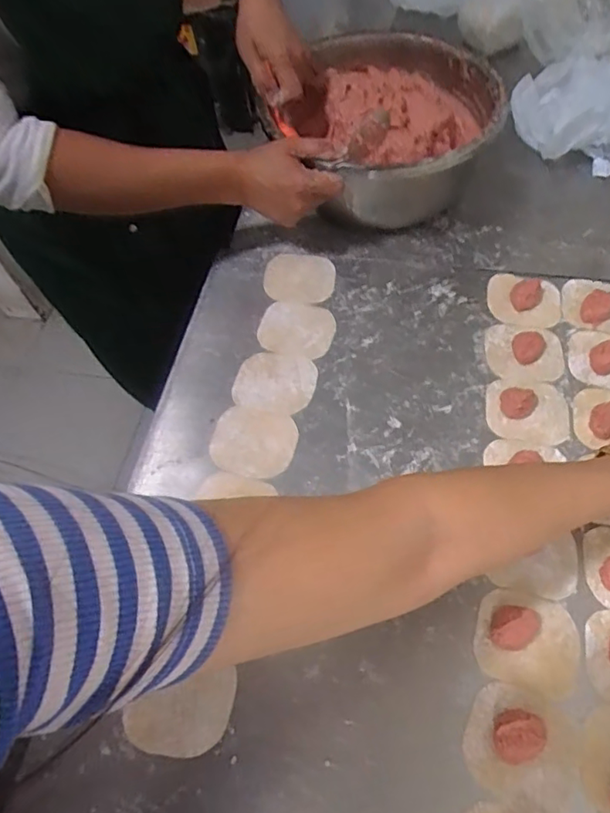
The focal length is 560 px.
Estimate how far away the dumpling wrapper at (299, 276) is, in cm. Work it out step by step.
Endpoints: (263, 278), (336, 278)
Actual size ≈ 8.8 cm
Size in the image = 336 - 263 = 73 px
Distance = focal length · actual size / size in the image = 560 · 8.8 / 73 = 67.5 cm
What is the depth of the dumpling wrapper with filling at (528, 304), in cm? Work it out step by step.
Endpoints: (486, 296), (561, 306)
Actual size ≈ 8.8 cm
Size in the image = √((561 - 486)² + (306 - 296)²) = 76 px
Distance = focal length · actual size / size in the image = 560 · 8.8 / 76 = 64.8 cm
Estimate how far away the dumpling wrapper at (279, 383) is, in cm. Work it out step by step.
Endpoints: (232, 384), (316, 384)
Actual size ≈ 9.0 cm
Size in the image = 316 - 232 = 84 px
Distance = focal length · actual size / size in the image = 560 · 9.0 / 84 = 60.0 cm
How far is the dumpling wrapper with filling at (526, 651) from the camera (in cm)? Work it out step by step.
Endpoints: (526, 594), (527, 689)
Actual size ≈ 7.8 cm
Size in the image = √((527 - 526)² + (689 - 594)²) = 95 px
Distance = focal length · actual size / size in the image = 560 · 7.8 / 95 = 46.0 cm
